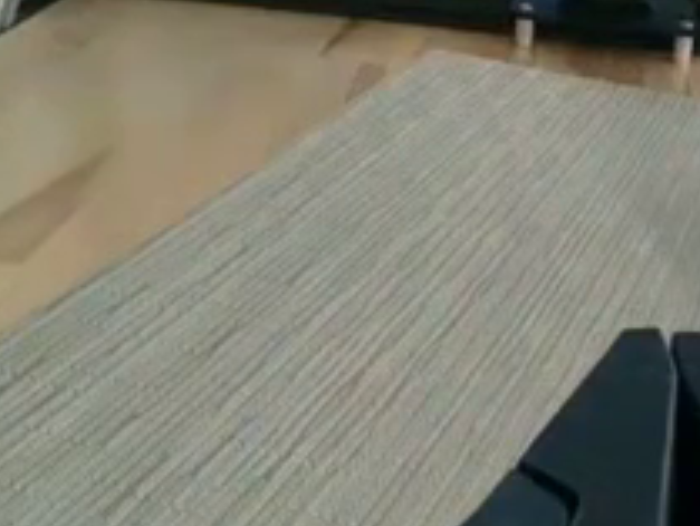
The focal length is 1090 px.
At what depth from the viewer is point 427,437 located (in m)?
0.356

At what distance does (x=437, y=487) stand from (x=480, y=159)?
0.773ft

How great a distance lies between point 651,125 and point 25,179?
0.314 metres

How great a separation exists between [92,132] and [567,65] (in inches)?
11.46

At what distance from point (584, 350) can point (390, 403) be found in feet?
0.253

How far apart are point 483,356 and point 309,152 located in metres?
0.179

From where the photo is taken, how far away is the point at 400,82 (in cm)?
61.9

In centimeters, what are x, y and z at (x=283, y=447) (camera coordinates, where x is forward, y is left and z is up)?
(35.2, 1.9, -5.6)

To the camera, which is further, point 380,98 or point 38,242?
point 380,98

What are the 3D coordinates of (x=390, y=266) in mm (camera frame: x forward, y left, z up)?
(448, -18, -1)

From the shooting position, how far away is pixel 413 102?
59.6 centimetres

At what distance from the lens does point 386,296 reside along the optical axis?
42.8 centimetres

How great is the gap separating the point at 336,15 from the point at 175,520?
1.575 ft

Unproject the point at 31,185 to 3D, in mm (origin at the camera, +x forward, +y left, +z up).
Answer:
(504, 133, 34)

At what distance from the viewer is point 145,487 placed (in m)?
0.337

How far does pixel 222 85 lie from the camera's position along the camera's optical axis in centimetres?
60.9

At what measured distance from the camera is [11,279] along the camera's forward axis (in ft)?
1.431

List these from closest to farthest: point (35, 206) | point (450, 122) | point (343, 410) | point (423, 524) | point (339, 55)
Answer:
point (423, 524), point (343, 410), point (35, 206), point (450, 122), point (339, 55)

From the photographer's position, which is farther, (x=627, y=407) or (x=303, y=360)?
(x=303, y=360)

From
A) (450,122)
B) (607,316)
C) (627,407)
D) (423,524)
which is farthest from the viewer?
(450,122)

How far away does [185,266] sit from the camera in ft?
1.463

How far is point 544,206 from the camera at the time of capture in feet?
1.623

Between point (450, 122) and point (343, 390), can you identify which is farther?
point (450, 122)
